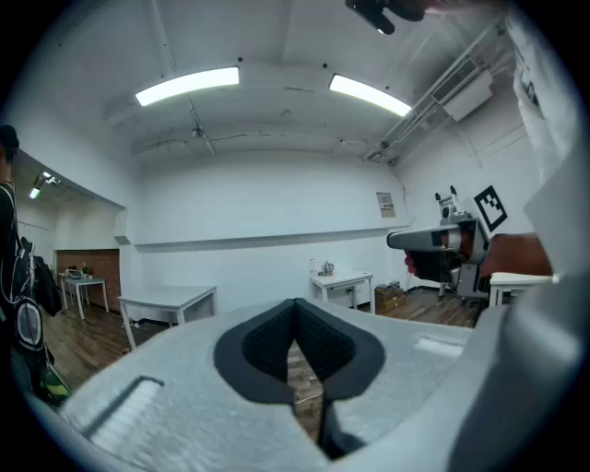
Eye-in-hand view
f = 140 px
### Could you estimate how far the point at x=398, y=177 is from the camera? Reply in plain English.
2.87 m or so.

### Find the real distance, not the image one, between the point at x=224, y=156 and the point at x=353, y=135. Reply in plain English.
My estimate is 2.48 m.

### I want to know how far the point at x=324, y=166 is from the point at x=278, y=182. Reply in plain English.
Roughly 1.00 m in a straight line.

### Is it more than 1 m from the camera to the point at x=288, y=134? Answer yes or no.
yes

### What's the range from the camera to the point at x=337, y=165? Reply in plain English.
The depth is 2.60 m.

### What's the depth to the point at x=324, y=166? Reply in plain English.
About 2.54 m.

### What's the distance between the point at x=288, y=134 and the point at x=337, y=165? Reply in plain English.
I get 1.16 m.

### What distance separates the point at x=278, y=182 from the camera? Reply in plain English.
It's 2.31 m away.

